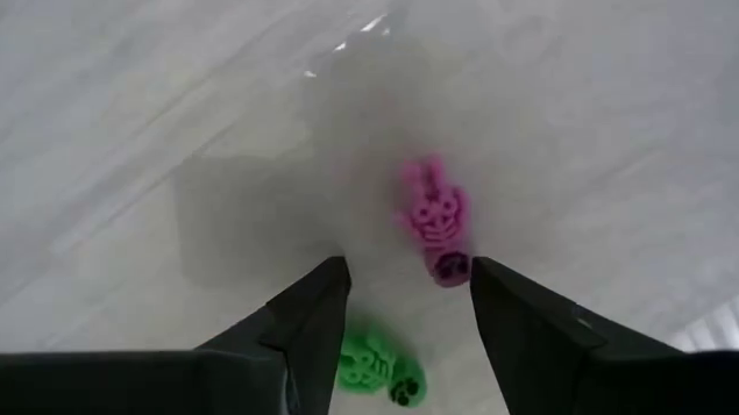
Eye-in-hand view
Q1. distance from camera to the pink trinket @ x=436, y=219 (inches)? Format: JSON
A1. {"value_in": 3.9}

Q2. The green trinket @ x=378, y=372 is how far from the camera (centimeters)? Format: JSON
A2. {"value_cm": 10.5}

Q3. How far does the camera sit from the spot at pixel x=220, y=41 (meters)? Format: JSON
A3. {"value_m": 0.088}

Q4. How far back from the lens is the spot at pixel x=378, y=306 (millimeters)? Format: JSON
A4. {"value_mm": 107}

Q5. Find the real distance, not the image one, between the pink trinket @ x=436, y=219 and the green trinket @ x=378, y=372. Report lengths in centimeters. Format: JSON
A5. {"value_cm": 4.6}

